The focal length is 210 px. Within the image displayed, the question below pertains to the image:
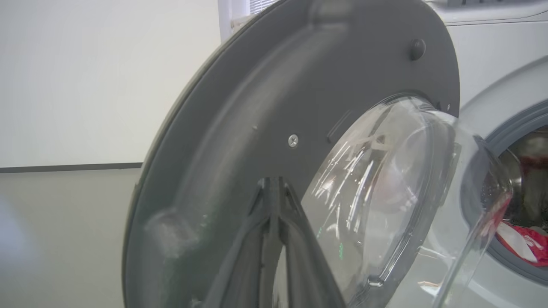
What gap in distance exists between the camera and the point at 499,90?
315 millimetres

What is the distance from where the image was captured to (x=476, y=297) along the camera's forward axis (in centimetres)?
41.2

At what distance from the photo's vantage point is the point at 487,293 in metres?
0.399

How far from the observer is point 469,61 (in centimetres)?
31.9

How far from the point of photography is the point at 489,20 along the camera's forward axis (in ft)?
0.950

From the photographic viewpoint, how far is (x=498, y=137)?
33.3cm

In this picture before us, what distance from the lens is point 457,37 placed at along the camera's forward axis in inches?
12.59

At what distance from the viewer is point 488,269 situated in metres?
0.399
